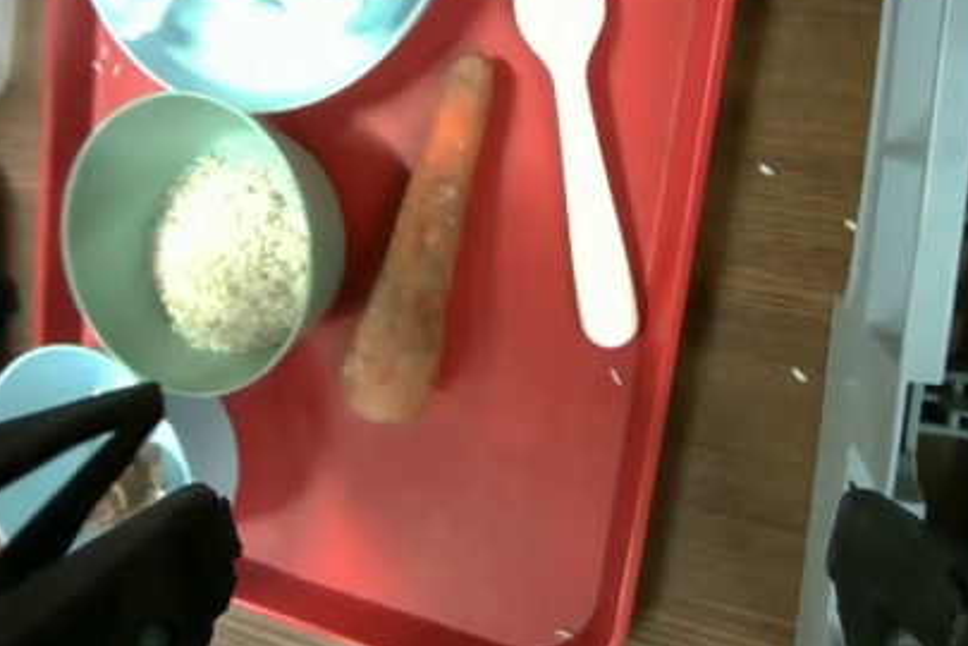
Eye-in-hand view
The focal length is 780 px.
1. If the goal is to move the gripper away from the blue plate @ (x=261, y=49), is the correct sideways direction left or right?
right
2. Determine whether the red tray @ (x=443, y=532) lies to the left or right of the gripper fingers in image coordinates.
left
3. In the camera view, which horizontal direction from the gripper is the light blue bowl @ (x=60, y=374) in?
left
